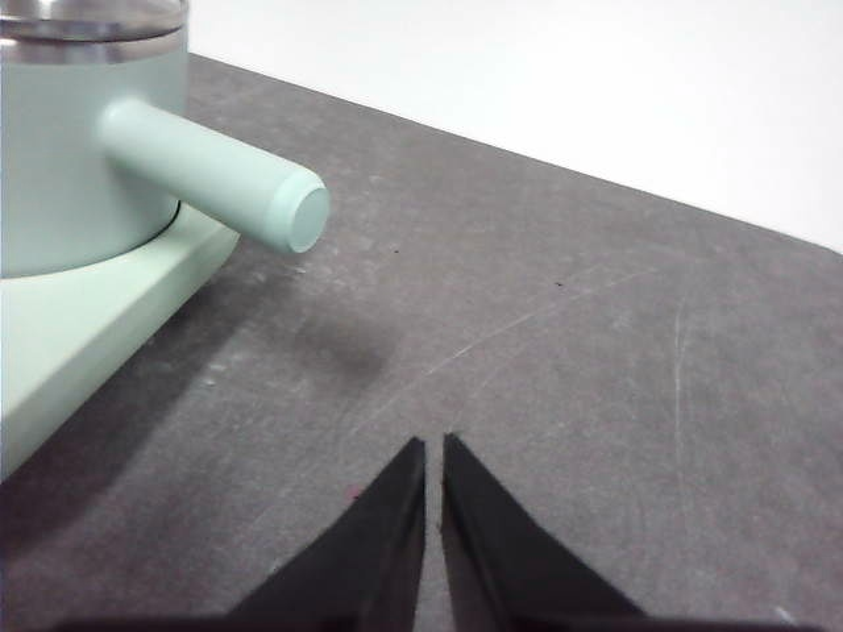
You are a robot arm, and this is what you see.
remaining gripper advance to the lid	10.8 cm.
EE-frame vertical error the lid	9.1 cm up.
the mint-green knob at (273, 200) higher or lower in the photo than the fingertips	Higher.
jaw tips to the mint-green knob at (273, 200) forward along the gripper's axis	9.6 cm.
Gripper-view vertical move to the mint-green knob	Up.
